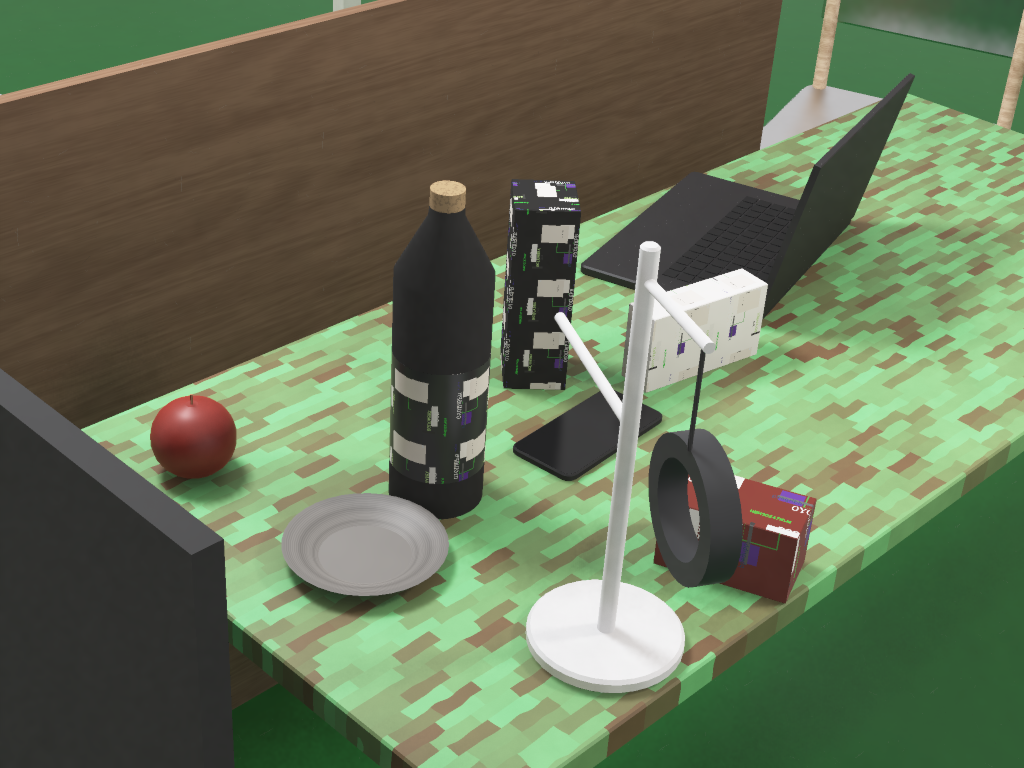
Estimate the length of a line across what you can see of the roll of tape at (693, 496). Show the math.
Real size ≈ 10.9 cm
Edges: (684, 430), (706, 584)
Size in the image = sqrt((706 - 684)^2 + (584 - 430)^2) = 156 px
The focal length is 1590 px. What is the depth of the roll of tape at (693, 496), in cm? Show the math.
Depth = focal length * real size / size in the image = 1590 * 10.9 / 156 = 111.1 cm
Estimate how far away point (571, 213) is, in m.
1.546
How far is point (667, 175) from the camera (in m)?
2.533
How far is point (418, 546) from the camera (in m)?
1.404
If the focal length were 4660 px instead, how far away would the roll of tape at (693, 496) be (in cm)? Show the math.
Depth = focal length * real size / size in the image = 4660 * 10.9 / 156 = 325.6 cm
